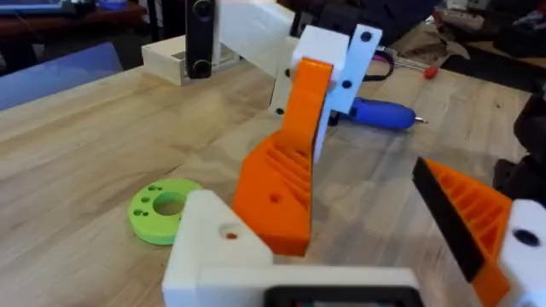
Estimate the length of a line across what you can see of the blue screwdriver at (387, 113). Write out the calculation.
Physical size ≈ 4.5 cm
Edge pixels: (385, 128), (390, 102)
Size in pixels = sqrt((390 - 385)^2 + (128 - 102)^2) = 26 px
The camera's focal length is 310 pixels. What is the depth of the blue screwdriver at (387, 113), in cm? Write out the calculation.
Depth = focal length * physical size / size in pixels = 310 * 4.5 / 26 = 53.7 cm
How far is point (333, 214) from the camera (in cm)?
38.5
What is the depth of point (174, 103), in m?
0.569
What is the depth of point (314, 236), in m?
0.355
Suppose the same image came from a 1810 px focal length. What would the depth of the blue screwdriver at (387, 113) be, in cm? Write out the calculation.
Depth = focal length * physical size / size in pixels = 1810 * 4.5 / 26 = 313.3 cm
